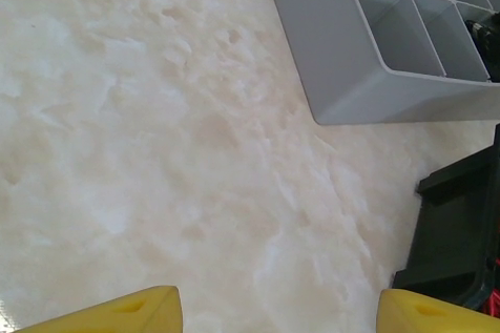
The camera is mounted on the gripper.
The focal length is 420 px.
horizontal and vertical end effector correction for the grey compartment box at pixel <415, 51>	right by 10.1cm; up by 0.8cm
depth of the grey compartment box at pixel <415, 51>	30.9cm
